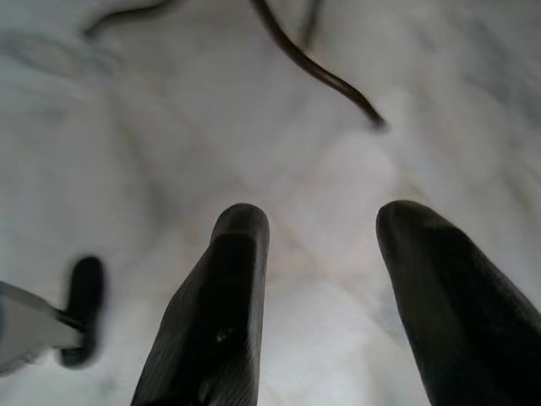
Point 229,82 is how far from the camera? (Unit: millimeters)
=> 782
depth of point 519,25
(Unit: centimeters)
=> 81.0
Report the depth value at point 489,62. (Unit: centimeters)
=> 79.4
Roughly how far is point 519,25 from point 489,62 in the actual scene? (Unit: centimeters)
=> 12.4
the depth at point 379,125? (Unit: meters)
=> 0.739
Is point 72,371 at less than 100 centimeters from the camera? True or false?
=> true
